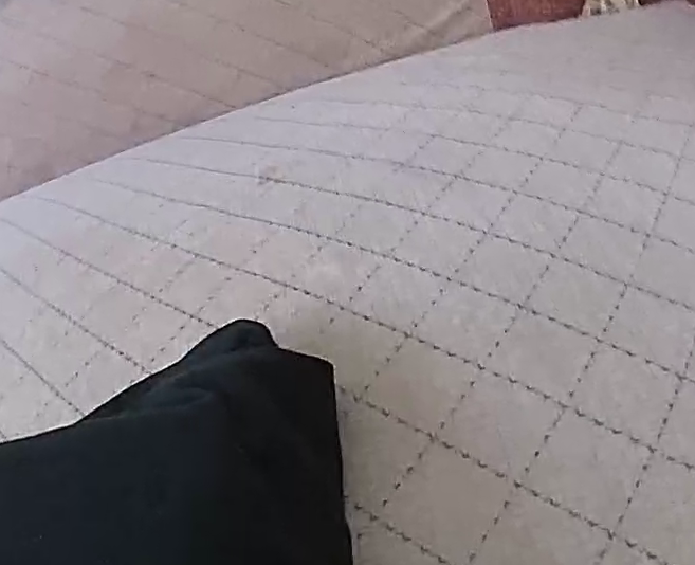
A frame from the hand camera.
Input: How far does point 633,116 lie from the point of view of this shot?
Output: 35.3 cm
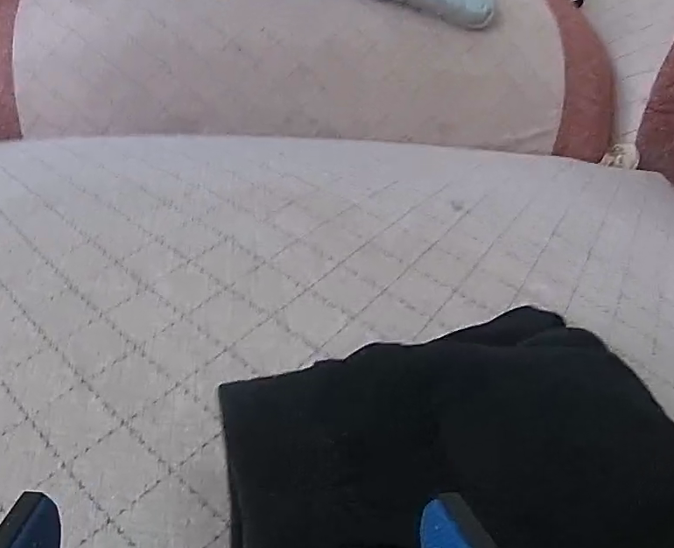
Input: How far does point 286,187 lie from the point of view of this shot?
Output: 42.8 cm
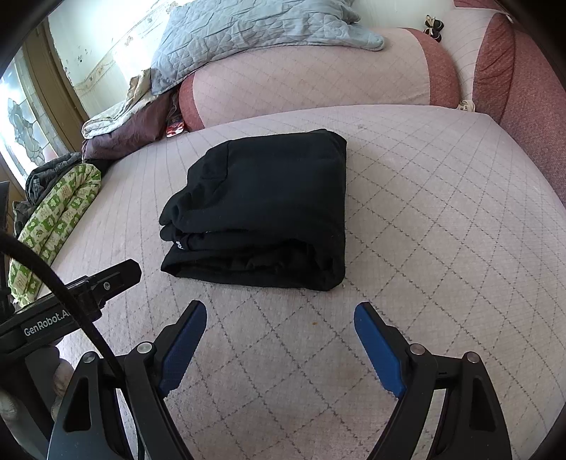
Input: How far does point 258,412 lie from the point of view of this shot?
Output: 11.6 cm
